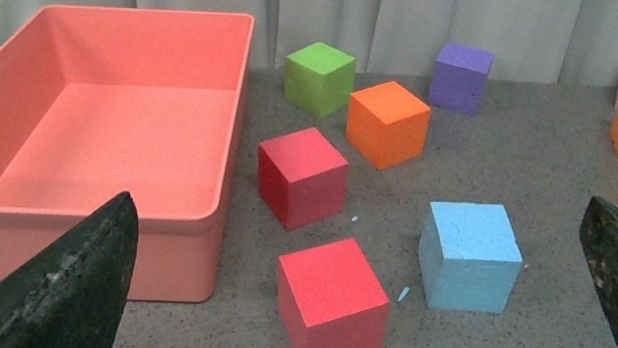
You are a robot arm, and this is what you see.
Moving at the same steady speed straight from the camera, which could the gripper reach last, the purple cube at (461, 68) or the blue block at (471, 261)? The purple cube
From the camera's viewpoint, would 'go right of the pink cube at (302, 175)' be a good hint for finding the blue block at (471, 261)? Yes
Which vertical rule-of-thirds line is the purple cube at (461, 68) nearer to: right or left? Right
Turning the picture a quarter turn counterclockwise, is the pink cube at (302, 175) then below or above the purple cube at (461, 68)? Below
